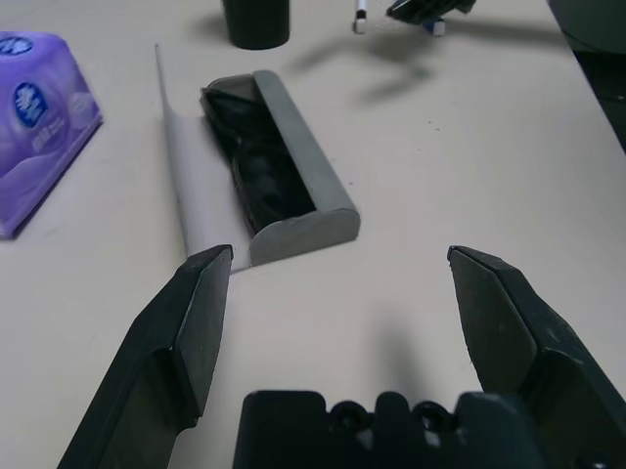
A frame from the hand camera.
Prompt: Is distance camera to the point at (263, 169) smaller than 0.3m? Answer in JSON.
Response: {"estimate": true}

Prompt: Work out how far the point at (71, 233) is from the camera's viewpoint. (in metres) Answer in JSON.
Response: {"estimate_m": 0.207}

Prompt: How far away from the viewer does the point at (494, 187) sit, in metres? Answer in JSON.
Response: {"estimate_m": 0.222}

